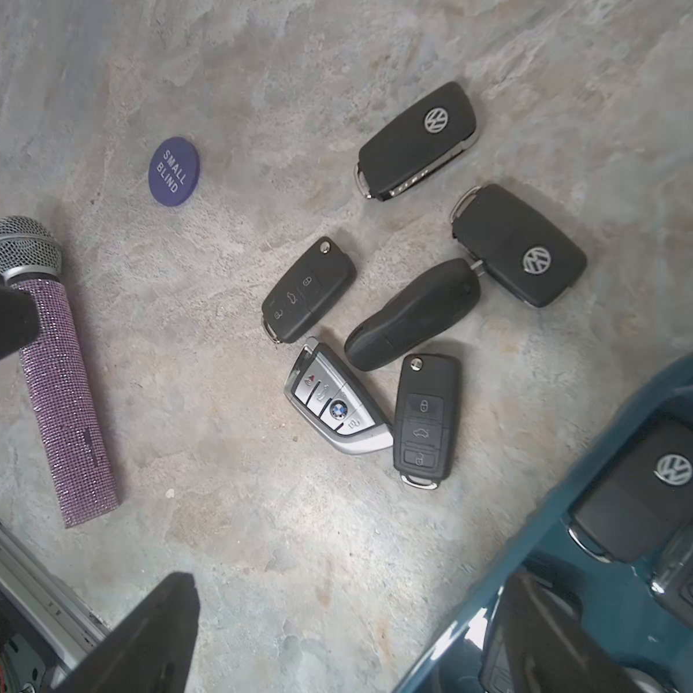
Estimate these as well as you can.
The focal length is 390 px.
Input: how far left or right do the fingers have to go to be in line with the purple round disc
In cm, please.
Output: left by 13.9
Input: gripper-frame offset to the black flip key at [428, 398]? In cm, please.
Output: right by 4.4, then down by 2.2, then forward by 12.1
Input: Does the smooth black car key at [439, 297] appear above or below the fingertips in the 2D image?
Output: above
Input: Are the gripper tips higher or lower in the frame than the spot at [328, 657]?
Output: higher
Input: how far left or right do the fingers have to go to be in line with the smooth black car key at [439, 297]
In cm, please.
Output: right by 4.9
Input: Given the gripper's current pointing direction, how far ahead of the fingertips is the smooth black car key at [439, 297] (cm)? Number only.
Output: 13.7
